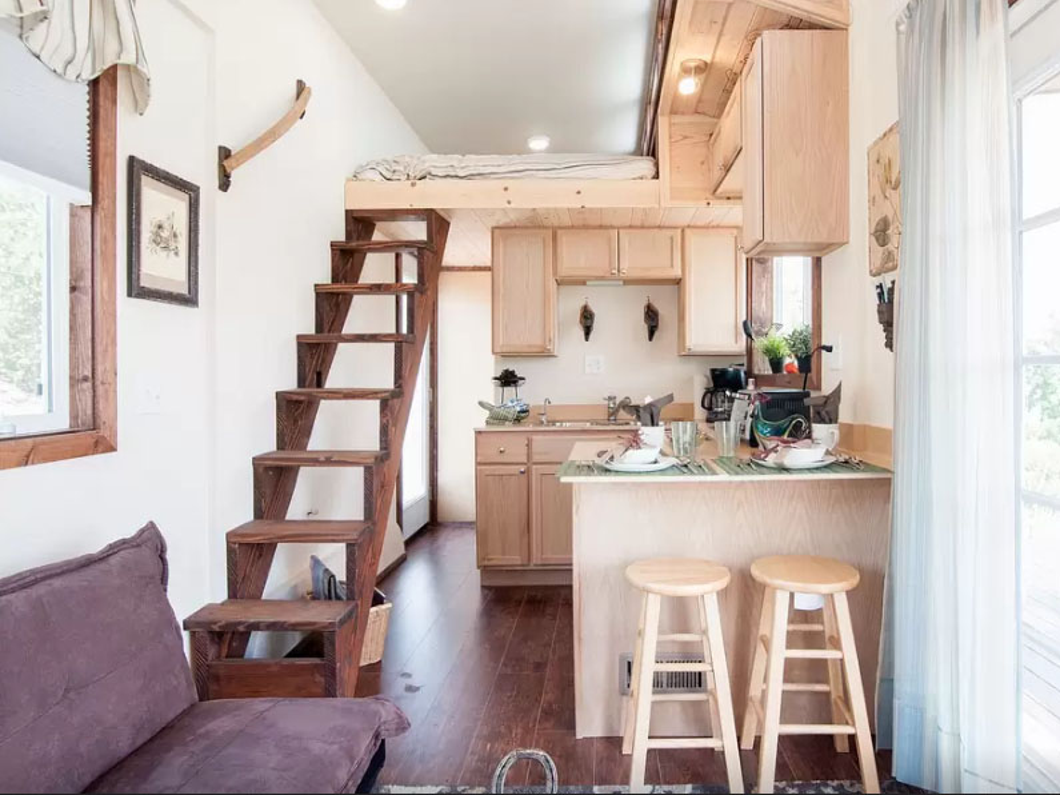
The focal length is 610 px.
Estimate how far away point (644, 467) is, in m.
1.981
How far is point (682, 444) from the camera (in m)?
2.289
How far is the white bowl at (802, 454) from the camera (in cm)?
193.8
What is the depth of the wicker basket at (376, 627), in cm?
254.3
